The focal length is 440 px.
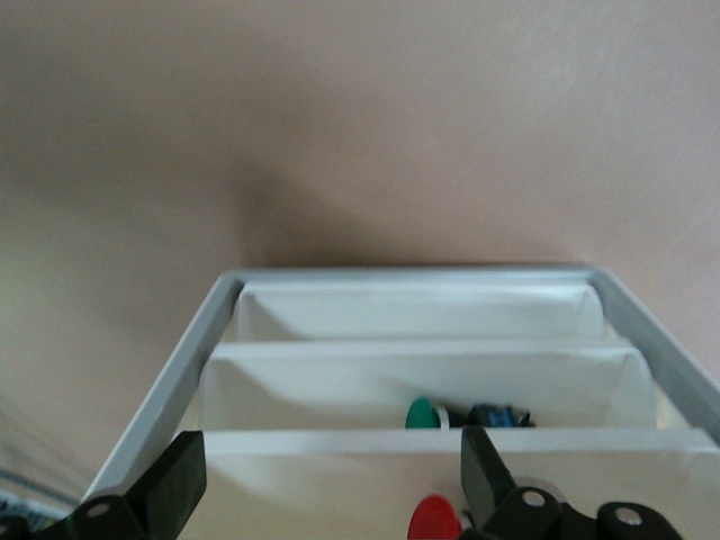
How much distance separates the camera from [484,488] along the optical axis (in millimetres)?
119

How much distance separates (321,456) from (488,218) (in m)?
0.195

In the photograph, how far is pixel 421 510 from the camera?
8.62 inches

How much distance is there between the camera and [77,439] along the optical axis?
451mm

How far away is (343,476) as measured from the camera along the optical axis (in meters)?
0.217

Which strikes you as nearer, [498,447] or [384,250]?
[498,447]

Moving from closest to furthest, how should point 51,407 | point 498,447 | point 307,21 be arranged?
1. point 498,447
2. point 307,21
3. point 51,407

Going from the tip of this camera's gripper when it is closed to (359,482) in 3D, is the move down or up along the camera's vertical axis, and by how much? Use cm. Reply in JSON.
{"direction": "down", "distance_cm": 4.2}

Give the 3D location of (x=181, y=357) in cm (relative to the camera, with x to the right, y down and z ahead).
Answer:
(-10.3, 4.7, 24.6)

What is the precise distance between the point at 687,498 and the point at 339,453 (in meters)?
0.165

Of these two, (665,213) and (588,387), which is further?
(665,213)

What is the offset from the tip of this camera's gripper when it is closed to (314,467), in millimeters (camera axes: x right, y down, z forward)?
(-14, 33, 50)

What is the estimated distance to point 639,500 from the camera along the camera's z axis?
20.8 cm

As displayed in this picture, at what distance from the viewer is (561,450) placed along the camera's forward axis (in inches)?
7.89

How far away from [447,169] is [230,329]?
0.604 feet

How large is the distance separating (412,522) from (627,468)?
4.19 inches

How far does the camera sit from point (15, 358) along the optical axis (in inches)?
15.77

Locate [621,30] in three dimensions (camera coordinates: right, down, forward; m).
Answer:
(0.148, -0.140, 0.248)

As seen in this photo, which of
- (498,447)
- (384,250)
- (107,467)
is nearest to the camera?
(107,467)

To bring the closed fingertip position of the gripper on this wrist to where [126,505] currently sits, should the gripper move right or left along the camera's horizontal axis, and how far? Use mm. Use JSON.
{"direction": "left", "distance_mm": 48}

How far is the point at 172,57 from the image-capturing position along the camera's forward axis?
26.9 centimetres

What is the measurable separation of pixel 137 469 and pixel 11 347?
307 mm

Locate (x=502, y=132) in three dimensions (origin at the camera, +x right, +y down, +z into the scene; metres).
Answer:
(0.089, -0.092, 0.279)

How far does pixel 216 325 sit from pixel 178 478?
0.525 feet

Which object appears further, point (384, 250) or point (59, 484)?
point (59, 484)

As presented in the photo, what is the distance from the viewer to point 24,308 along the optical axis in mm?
372

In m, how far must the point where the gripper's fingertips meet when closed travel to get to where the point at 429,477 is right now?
0.076
